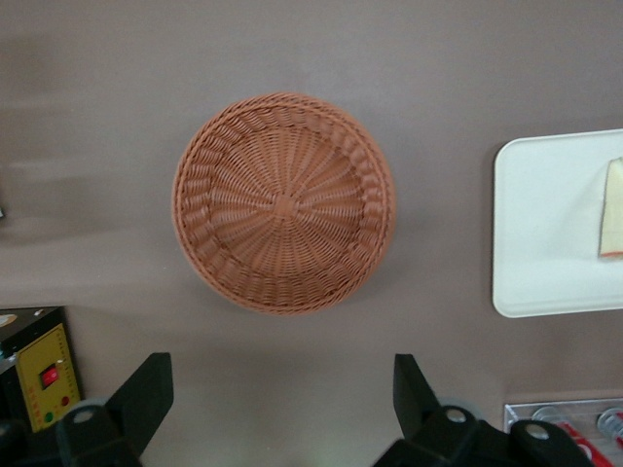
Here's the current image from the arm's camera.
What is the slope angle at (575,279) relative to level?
1 deg
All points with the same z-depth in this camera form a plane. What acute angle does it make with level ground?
12 deg
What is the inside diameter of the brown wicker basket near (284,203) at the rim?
273 millimetres
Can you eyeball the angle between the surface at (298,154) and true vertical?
87 deg
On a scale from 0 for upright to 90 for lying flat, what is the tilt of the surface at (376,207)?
28 deg
